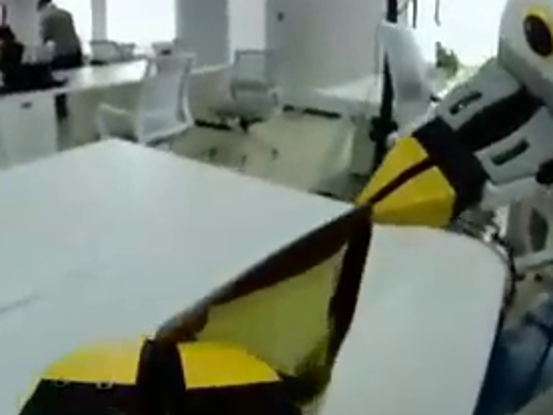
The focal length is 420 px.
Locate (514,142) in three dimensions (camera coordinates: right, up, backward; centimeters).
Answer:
(13.6, 3.0, -20.8)

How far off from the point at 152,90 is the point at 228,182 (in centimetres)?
166.1

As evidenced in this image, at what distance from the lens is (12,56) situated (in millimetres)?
3639

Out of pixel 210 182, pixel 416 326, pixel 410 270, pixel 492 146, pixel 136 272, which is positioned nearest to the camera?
pixel 492 146

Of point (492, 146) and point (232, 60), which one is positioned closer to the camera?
point (492, 146)

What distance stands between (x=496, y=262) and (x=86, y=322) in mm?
695

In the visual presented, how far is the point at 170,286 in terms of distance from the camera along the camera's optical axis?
607 mm

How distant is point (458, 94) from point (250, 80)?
374.5 cm

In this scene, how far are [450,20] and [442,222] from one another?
4.65 metres

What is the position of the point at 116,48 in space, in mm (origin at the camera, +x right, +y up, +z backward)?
(-1881, 1932, -4608)

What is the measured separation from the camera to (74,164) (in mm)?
1062

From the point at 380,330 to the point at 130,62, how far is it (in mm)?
4442

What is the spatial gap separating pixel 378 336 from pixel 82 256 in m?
0.48

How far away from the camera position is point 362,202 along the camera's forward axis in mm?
224

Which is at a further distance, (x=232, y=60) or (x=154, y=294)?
(x=232, y=60)

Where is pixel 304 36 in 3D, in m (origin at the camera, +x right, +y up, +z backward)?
(0.426, 2.082, -4.991)

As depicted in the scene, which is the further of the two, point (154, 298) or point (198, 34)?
point (198, 34)

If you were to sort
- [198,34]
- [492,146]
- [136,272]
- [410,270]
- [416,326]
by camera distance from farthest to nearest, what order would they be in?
[198,34] → [410,270] → [136,272] → [416,326] → [492,146]

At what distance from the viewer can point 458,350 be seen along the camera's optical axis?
511 millimetres

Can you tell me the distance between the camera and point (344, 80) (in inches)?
195.59

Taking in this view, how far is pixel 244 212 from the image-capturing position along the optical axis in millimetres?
863

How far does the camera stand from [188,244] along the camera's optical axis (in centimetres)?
72.7

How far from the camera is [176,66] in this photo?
2482 millimetres
